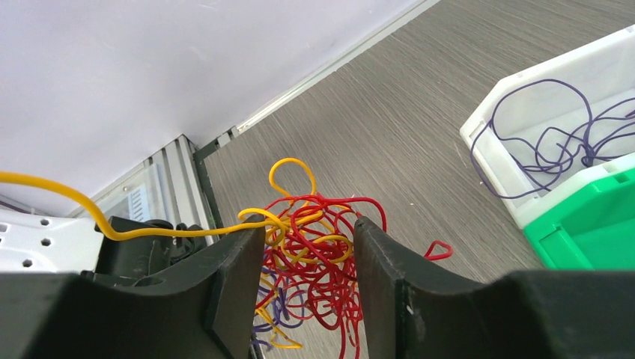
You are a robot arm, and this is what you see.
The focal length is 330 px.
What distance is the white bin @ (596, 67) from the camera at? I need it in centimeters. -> 28.7
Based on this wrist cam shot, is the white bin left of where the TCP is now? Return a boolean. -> false
